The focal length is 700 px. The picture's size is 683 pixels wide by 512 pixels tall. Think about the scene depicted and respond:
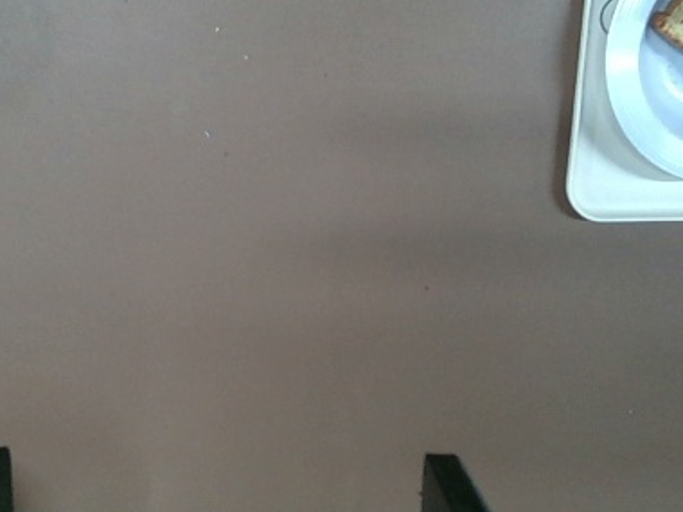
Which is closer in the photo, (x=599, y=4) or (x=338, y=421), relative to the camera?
(x=599, y=4)

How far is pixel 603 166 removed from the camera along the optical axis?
628mm

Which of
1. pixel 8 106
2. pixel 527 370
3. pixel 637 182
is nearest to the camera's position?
pixel 8 106

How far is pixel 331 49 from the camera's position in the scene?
571 millimetres

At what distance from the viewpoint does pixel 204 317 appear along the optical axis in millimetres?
621

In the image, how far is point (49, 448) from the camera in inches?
25.10

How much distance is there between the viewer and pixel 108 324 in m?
0.611

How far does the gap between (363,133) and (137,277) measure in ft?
0.768

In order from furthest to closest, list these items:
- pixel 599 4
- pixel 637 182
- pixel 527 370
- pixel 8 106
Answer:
1. pixel 527 370
2. pixel 637 182
3. pixel 599 4
4. pixel 8 106

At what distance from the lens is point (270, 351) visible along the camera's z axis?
0.639 m

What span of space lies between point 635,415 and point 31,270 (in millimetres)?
581

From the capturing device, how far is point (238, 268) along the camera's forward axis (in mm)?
613

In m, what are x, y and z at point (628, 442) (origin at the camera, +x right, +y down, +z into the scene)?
(0.274, 0.180, 0.714)

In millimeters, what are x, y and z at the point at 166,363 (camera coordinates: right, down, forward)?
(-161, 99, 629)

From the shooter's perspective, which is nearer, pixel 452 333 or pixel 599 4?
pixel 599 4

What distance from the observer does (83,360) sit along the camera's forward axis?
0.617m

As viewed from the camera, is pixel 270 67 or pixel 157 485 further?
pixel 157 485

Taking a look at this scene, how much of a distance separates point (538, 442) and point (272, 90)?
42.0 cm

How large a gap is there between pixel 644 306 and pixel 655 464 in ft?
0.550

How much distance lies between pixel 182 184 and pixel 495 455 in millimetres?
396

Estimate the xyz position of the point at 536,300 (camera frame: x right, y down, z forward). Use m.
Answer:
(0.175, 0.040, 0.659)

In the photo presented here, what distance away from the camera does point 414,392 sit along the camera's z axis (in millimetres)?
669

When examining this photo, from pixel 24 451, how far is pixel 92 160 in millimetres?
289
